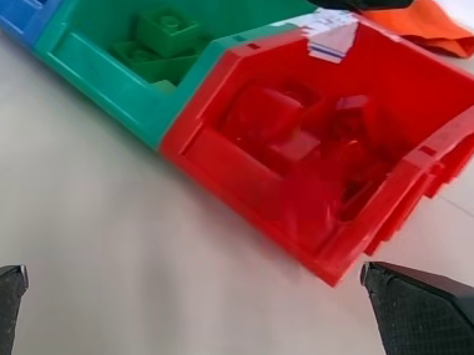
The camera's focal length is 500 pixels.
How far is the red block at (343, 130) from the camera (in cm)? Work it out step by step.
Physical size ~ 13.1 cm
Edges: (235, 47), (428, 196)
Apparent size = sqrt((428 - 235)**2 + (196 - 47)**2) = 244 px
Distance from the camera = focal length * physical size / apparent size = 500 * 13.1 / 244 = 26.8 cm
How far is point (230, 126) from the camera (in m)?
0.286
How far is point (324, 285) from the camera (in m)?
0.268
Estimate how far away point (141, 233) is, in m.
0.274
